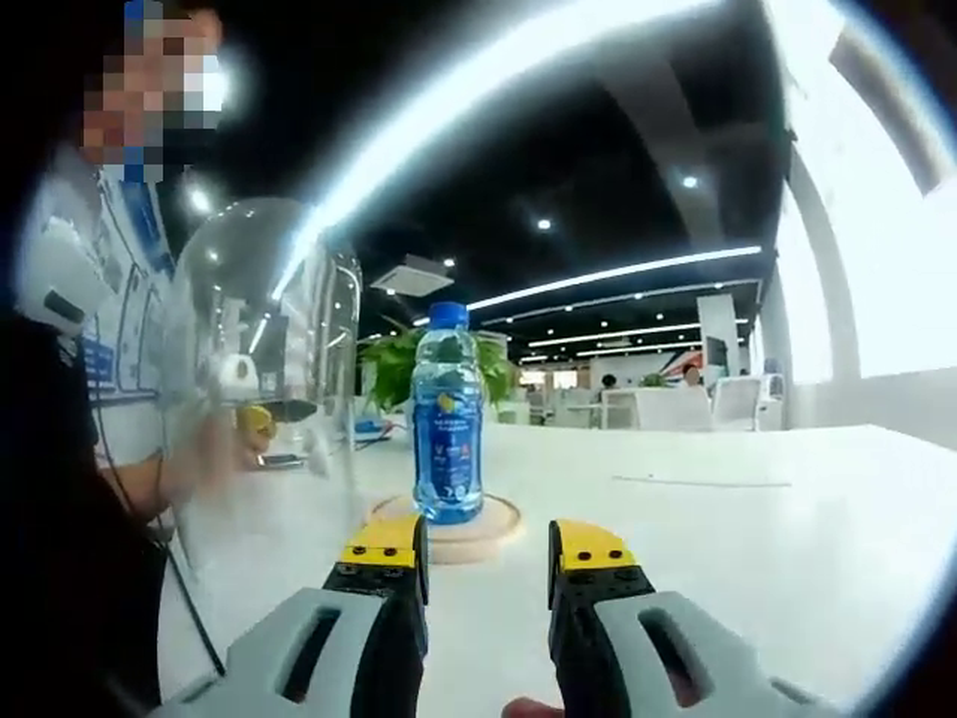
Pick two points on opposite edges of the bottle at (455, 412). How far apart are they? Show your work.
Physical size ≈ 6.2 cm
Opposite edges: (413, 412), (482, 412)
Size in the image = 482 − 413 = 69 px
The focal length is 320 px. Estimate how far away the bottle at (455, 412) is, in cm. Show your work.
Depth = focal length × physical size / size in the image = 320 × 6.2 / 69 = 28.8 cm
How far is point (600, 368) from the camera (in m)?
5.315
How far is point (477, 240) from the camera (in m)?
3.512
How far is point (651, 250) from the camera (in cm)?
345.6
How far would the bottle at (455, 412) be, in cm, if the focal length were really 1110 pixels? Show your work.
Depth = focal length × physical size / size in the image = 1110 × 6.2 / 69 = 99.7 cm
